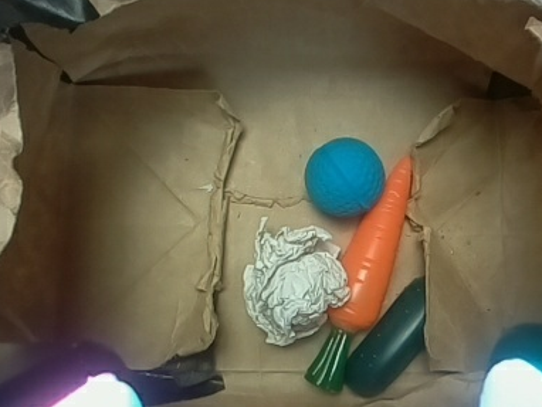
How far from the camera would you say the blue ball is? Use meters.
0.218 meters
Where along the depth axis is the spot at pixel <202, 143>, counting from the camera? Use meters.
0.253 meters
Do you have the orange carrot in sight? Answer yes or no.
Yes
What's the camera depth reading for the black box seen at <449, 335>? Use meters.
Not in frame
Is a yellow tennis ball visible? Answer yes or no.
No
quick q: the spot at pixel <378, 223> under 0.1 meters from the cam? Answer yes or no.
No
